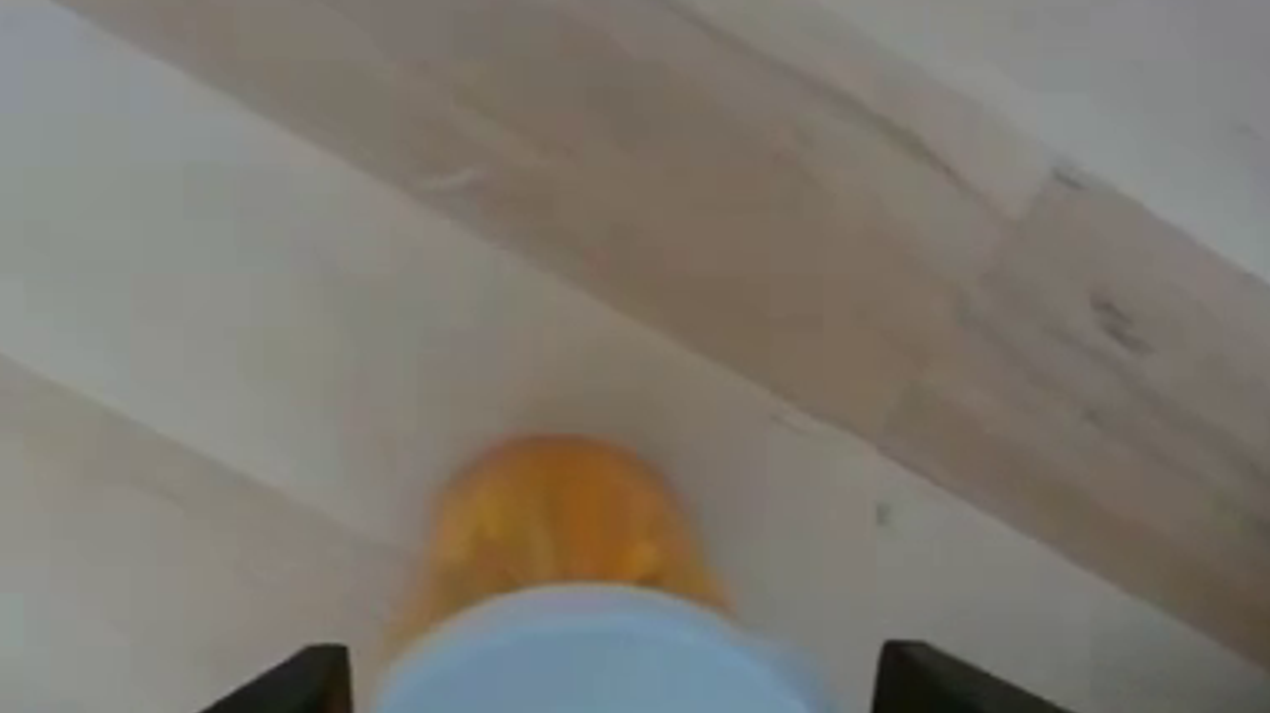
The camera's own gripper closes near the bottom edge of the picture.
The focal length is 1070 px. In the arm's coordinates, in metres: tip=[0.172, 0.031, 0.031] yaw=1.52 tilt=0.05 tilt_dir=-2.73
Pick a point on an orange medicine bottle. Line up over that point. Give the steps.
Orange medicine bottle: at (555, 518)
Where the gripper would land: (622, 684)
Error right in the image ≈ -0.007 m
Error up in the image ≈ 0.011 m
Image right, in the arm's axes = (cos(yaw), sin(yaw)) = (cos(1.52), sin(1.52)) = (0.051, 0.999)
Image up, in the arm's axes = (-sin(yaw), cos(yaw)) = (-0.999, 0.051)
Move = error right × image right + error up × image up = -0.007 × (0.051, 0.999) + 0.011 × (-0.999, 0.051) = (-0.011, -0.006) m
Target = tip + move = (0.172, 0.031) + (-0.011, -0.006) = (0.161, 0.025) m
Distance to move = √((-0.011)² + (-0.006)²) = 0.013 m
Lined up before moving (within 0.02 m)? 0.013 < 0.02, so yes
